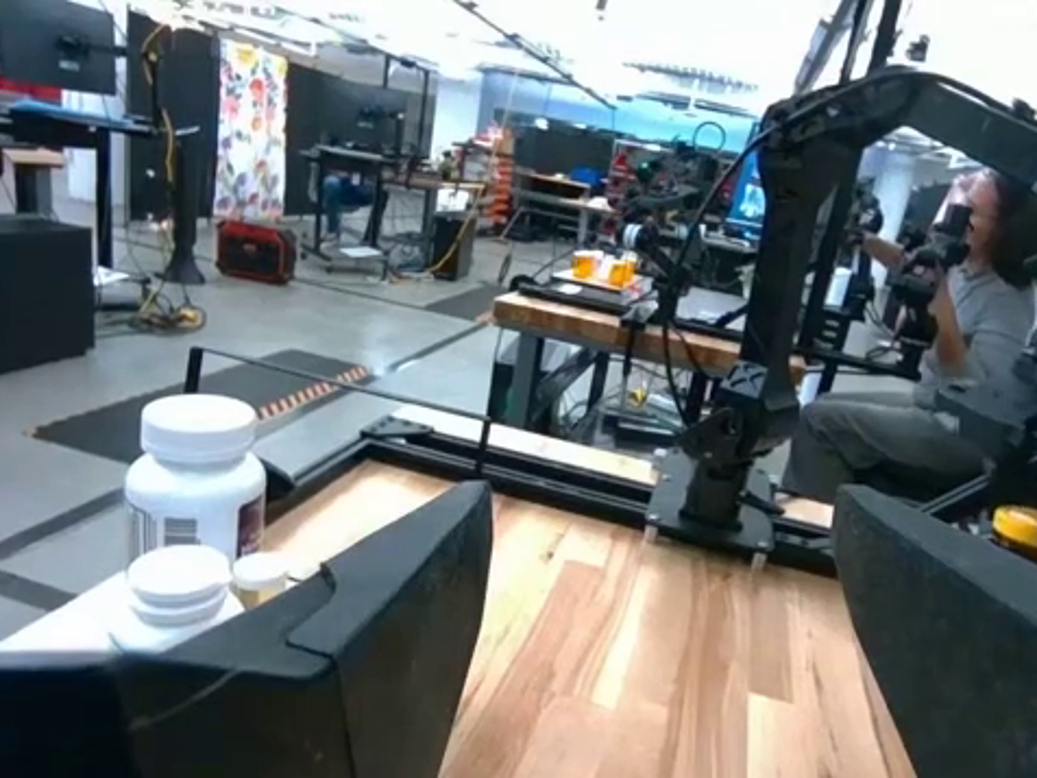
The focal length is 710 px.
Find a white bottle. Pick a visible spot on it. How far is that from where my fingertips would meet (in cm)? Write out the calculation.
Where the fingertips would meet: pixel (677, 518), depth ≈ 11.0 cm
White bottle: pixel (194, 484), depth ≈ 34.4 cm
Ahead = object depth − fingertip depth = 34.4 − 11.0 = 23.4 cm
Right of the fingertips ≈ -21.5 cm
Down from the fingertips ≈ 2.5 cm
Distance = √(ahead² + right² + down²) = √(23.4² + (-21.5)² + 2.5²) = 31.9 cm
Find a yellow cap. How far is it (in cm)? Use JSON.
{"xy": [1022, 524], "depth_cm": 53.7}
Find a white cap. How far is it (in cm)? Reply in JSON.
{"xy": [199, 426], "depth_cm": 34.7}
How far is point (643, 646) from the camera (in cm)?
53.1
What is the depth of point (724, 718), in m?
0.472
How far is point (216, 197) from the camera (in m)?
4.762
